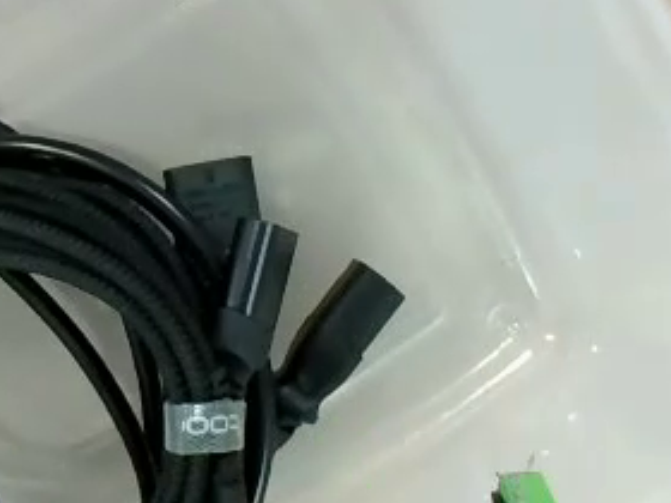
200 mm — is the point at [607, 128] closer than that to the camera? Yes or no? yes
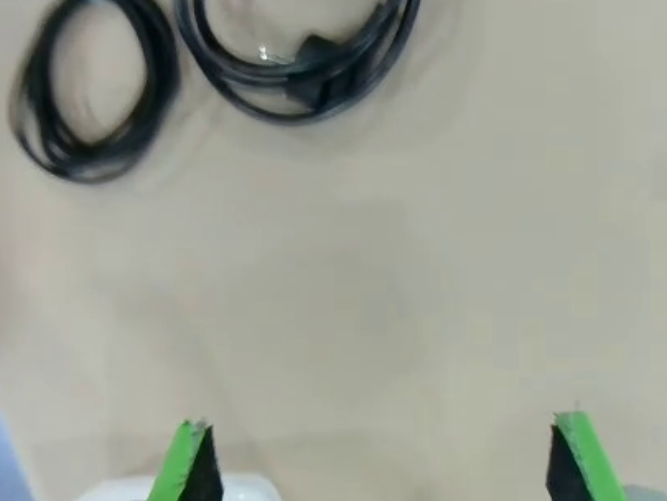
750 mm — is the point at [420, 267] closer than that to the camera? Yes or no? yes
